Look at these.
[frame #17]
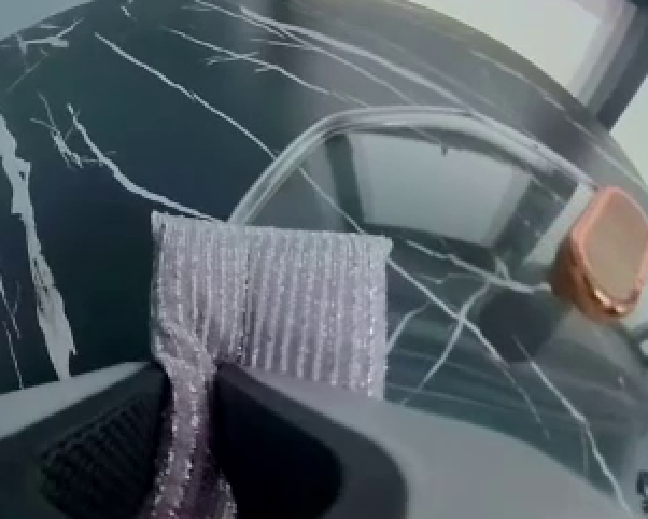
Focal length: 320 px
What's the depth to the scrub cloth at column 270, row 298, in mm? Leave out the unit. 122
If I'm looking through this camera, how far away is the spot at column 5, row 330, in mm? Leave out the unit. 102
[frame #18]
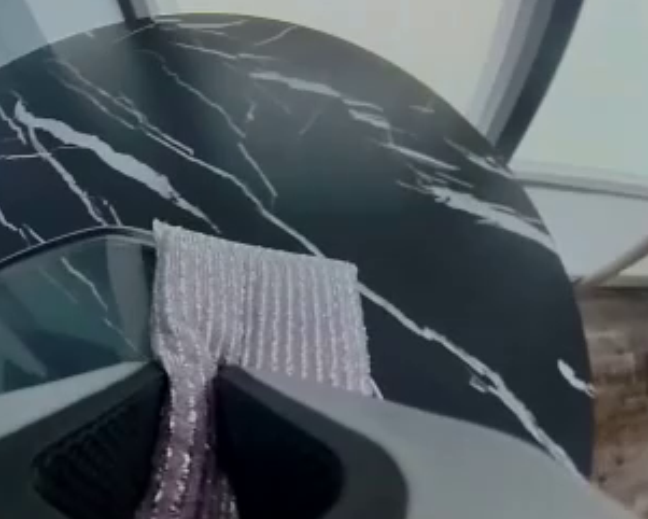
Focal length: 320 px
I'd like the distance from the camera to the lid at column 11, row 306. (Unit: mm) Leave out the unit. 136
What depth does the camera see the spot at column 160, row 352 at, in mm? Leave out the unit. 101
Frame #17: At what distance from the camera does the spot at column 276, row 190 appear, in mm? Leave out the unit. 181
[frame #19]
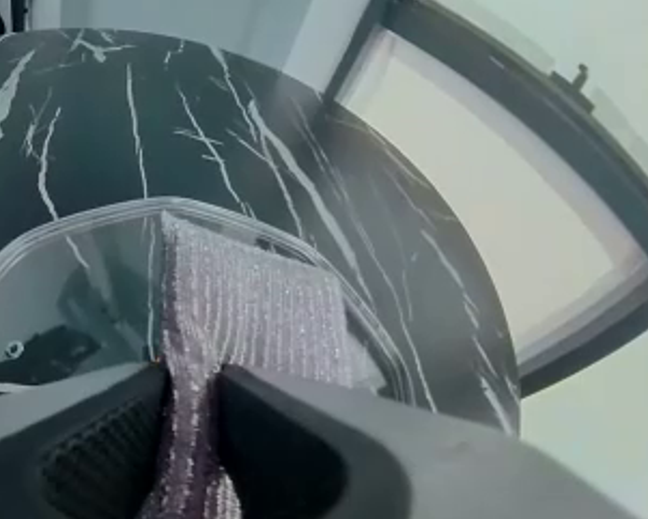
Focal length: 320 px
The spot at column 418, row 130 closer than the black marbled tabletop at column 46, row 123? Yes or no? no
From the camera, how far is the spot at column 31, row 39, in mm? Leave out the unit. 259
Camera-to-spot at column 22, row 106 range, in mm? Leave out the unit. 201
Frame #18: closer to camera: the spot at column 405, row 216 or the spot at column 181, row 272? spot at column 181, row 272
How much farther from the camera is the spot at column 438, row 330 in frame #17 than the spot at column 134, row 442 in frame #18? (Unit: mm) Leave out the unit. 80
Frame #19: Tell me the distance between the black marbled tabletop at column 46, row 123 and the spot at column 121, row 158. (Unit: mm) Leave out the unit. 91
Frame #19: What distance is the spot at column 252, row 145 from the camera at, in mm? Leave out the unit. 348
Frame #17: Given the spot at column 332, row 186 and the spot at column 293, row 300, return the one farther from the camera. spot at column 332, row 186
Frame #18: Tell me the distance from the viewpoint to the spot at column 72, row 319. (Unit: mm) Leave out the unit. 141
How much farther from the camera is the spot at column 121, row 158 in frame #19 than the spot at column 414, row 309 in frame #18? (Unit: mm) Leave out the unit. 67
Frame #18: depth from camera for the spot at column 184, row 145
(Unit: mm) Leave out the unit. 205
